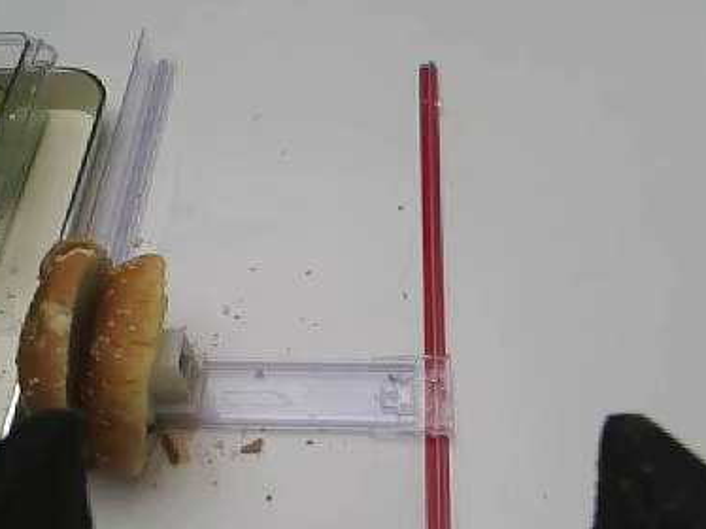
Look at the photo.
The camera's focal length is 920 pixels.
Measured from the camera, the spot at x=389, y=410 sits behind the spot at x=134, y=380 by seven centimetres.
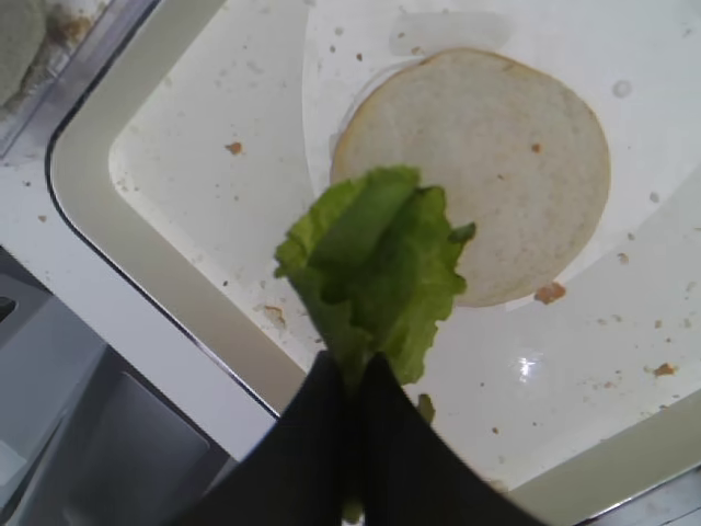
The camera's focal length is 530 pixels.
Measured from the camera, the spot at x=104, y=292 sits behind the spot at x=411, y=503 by nineteen centimetres.
